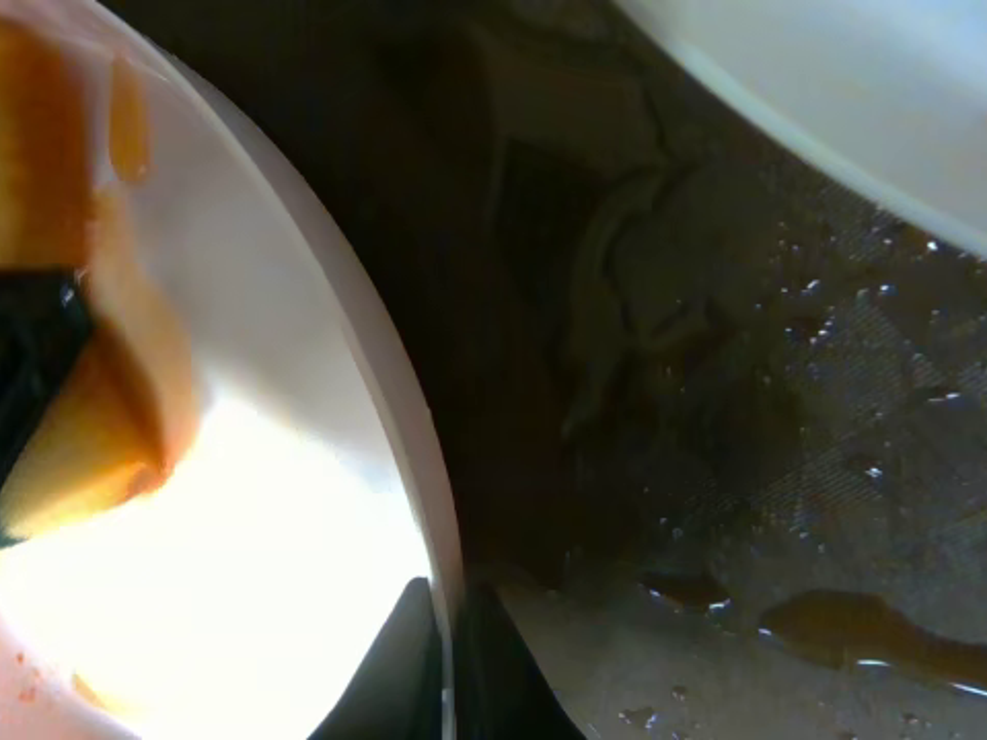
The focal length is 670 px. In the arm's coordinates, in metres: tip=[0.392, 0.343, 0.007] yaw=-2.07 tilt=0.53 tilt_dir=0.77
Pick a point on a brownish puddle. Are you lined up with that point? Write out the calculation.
Brownish puddle: pixel (839, 627)
Where the gripper would land: (488, 566)
Offset right in the image ≈ 0.049 m
Offset up in the image ≈ 0.007 m (measured in the arm's xy plane; from this camera angle, the point appears below the landing spot)
Image right, in the arm's axes = (cos(yaw), sin(yaw)) = (cos(-2.07), sin(-2.07)) = (-0.479, -0.878)
Image up, in the arm's axes = (-sin(yaw), cos(yaw)) = (0.878, -0.479)
Move = offset right × image right + offset up × image up = 0.049 × (-0.479, -0.878) + 0.007 × (0.878, -0.479) = (-0.017, -0.046) m
Goal = tip + move = (0.392, 0.343) + (-0.017, -0.046) = (0.375, 0.297) m
Length of the move = √((-0.017)² + (-0.046)²) = 0.049 m
Lined up (within 0.02 m)? 0.049 ≥ 0.02, so no
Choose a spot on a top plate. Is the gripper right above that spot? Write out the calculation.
Top plate: pixel (872, 83)
Where the gripper would land: (488, 566)
Offset right in the image ≈ 0.042 m
Offset up in the image ≈ 0.069 m
Image right, in the arm's axes = (cos(yaw), sin(yaw)) = (cos(-2.07), sin(-2.07)) = (-0.479, -0.878)
Image up, in the arm's axes = (-sin(yaw), cos(yaw)) = (0.878, -0.479)
Move = offset right × image right + offset up × image up = 0.042 × (-0.479, -0.878) + 0.069 × (0.878, -0.479) = (0.040, -0.070) m
Goal = tip + move = (0.392, 0.343) + (0.040, -0.070) = (0.432, 0.273) m
Length of the move = √(0.040² + (-0.070)²) = 0.081 m
Lined up (within 0.02 m)? 0.081 ≥ 0.02, so no
